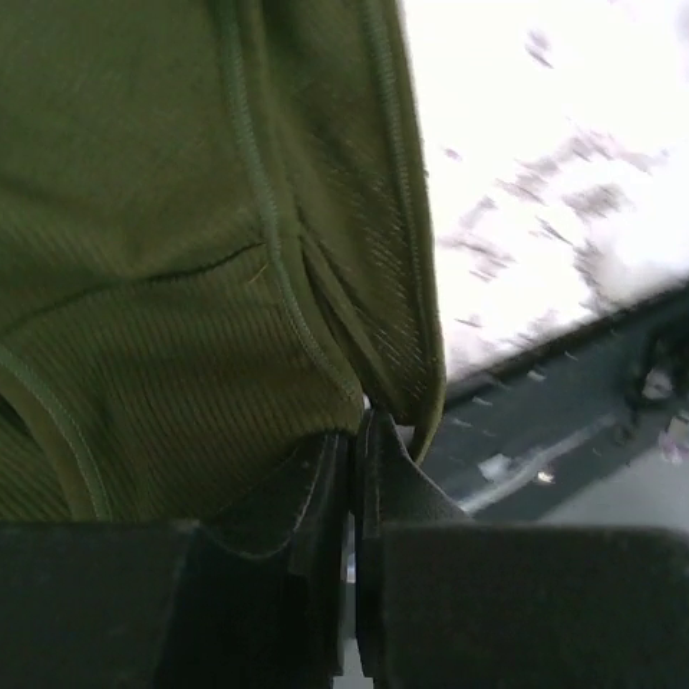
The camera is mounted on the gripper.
### How big is the sideways gap from the hand to the ribbed green cloth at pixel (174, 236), and which way in cm?
left: 4.4

### Teleop check — nudging the hand 1 centimeter forward, would it still be short of the ribbed green cloth?
Yes.

